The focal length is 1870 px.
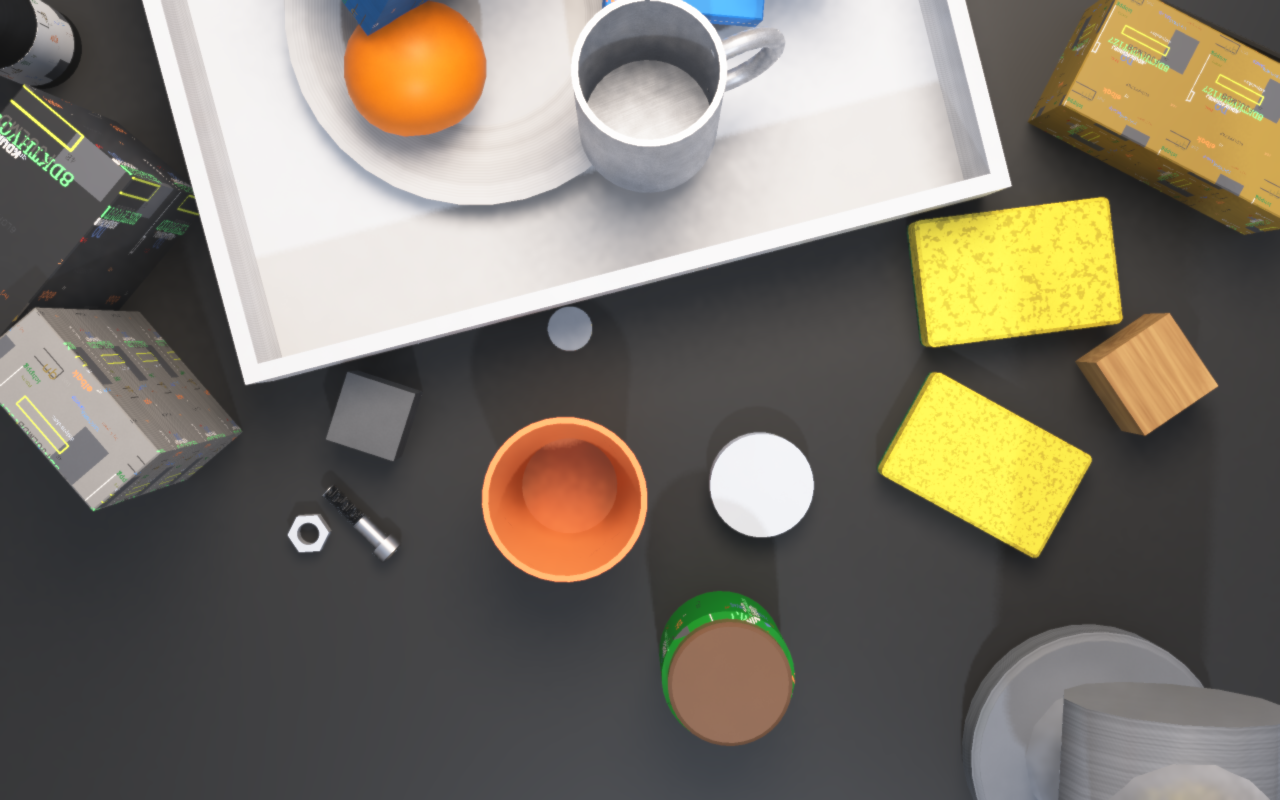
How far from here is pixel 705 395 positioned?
3.350ft

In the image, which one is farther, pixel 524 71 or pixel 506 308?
pixel 524 71

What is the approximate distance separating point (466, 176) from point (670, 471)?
0.637 feet

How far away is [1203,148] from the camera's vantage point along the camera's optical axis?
937 millimetres

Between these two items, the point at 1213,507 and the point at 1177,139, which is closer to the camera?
the point at 1177,139

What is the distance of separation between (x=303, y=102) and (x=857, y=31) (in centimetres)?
30.2

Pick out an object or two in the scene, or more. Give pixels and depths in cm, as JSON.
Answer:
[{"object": "block", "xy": [1146, 373], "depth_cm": 97.6}, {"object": "mug", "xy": [658, 89], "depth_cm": 98.7}]

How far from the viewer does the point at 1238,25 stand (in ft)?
3.31

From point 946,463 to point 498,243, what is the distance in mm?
269

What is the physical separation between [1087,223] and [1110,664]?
23.4 centimetres

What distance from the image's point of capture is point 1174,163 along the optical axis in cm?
93.9

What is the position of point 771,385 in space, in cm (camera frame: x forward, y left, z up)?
(102.1, -7.2, 0.8)

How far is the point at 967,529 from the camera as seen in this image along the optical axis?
3.363ft

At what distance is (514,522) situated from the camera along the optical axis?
97.8 cm

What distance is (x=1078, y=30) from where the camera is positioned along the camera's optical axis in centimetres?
100.2

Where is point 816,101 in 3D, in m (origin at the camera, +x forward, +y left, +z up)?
(1.013, -0.096, 0.162)

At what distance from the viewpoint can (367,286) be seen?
1015 mm
